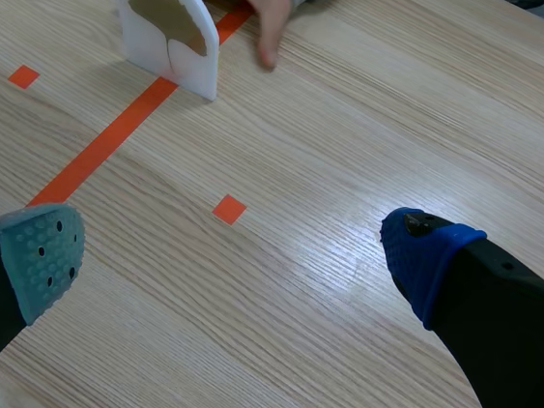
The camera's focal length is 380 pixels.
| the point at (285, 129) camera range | 33.6 cm. |
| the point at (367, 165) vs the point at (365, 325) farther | The point at (367, 165). |
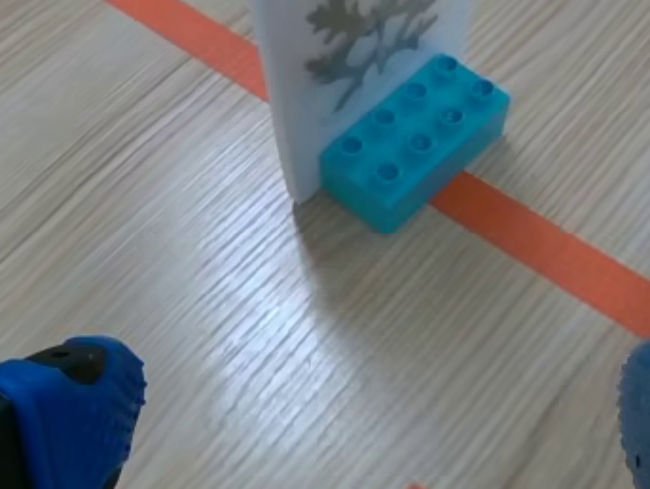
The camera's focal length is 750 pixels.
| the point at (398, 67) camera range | 25.4 cm. |
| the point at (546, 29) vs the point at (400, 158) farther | The point at (546, 29). |
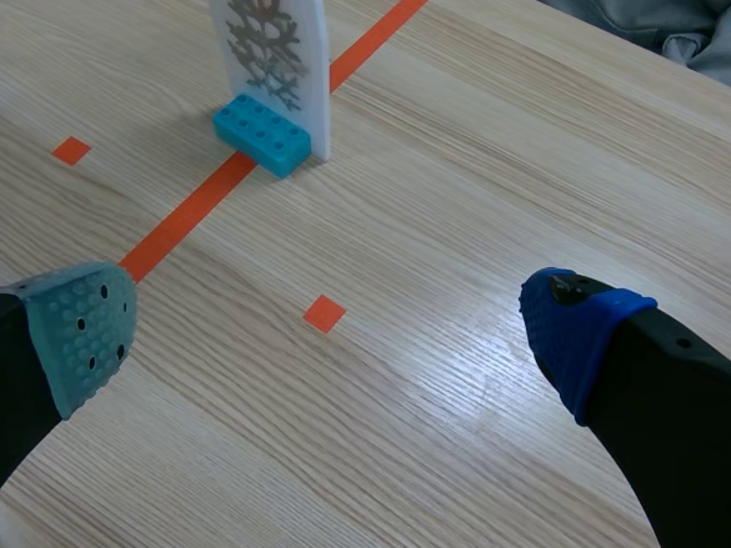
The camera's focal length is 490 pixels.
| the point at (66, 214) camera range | 32.2 cm. |
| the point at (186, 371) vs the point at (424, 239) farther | The point at (424, 239). |
